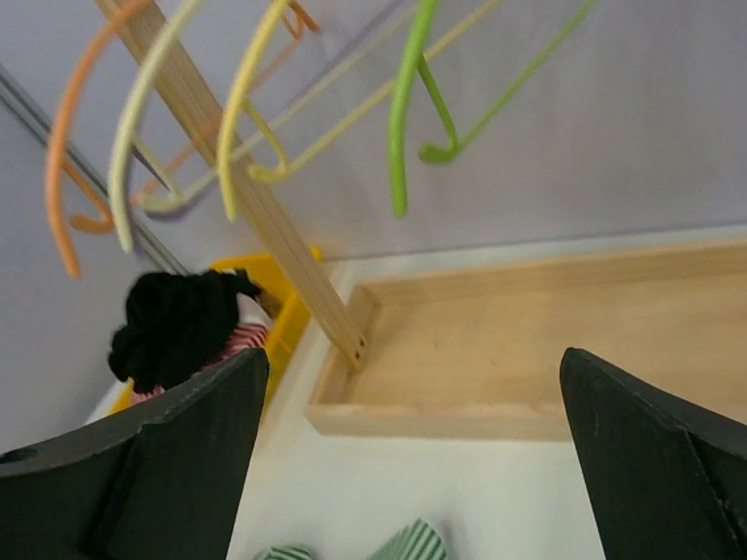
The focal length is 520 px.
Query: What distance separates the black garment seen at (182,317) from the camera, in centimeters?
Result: About 68.9cm.
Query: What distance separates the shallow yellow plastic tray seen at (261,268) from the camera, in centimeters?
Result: About 91.8cm.
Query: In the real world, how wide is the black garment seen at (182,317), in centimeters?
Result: About 14.7cm.
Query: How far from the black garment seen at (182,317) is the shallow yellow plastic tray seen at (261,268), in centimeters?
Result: About 24.5cm.
